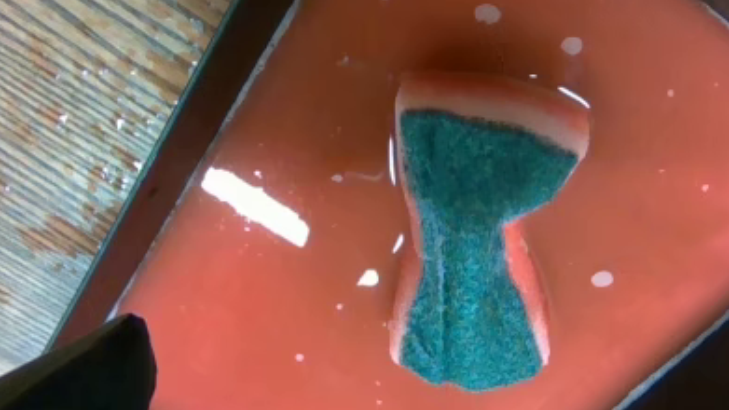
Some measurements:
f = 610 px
Aligning the claw with the sponge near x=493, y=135 in the end effector's frame takes 1.2cm to the right and 0.5cm up.
Along where the gripper points, the separation between its tips and the sponge is 6.7cm.
